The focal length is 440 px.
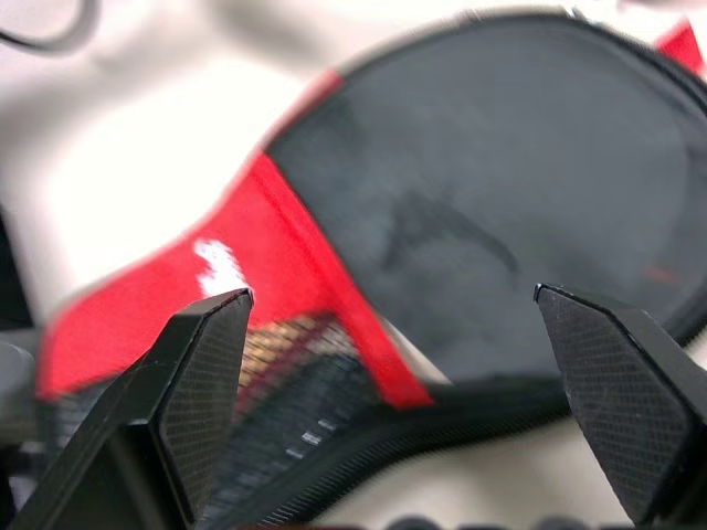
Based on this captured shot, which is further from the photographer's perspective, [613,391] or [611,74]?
[611,74]

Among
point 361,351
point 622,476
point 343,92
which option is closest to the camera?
point 622,476

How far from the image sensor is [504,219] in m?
0.181

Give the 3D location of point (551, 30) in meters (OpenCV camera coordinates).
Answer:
(0.104, -0.118, 0.217)

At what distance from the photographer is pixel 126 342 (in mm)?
186

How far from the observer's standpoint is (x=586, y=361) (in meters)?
0.083

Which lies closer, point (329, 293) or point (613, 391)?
point (613, 391)

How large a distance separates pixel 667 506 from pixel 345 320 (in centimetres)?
11.7

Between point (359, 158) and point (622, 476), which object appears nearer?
point (622, 476)

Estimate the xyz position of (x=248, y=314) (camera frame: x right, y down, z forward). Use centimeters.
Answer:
(-2.4, 1.2, 10.4)

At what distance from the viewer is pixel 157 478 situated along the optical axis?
0.061 meters

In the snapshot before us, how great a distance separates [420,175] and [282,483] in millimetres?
140

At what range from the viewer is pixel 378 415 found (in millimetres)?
149

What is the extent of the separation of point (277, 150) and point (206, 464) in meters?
0.175

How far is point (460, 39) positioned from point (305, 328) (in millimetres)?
172

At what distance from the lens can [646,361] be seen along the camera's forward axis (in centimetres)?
6.6

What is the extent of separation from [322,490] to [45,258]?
199 mm

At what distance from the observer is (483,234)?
0.596 feet

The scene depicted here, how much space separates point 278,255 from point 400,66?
12.2 cm

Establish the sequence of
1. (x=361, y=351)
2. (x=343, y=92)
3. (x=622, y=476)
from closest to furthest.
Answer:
(x=622, y=476)
(x=361, y=351)
(x=343, y=92)

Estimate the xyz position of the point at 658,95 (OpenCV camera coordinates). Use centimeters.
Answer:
(13.9, -7.5, 19.1)

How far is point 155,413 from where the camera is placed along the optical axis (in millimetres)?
58

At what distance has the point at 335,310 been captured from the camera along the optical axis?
171mm
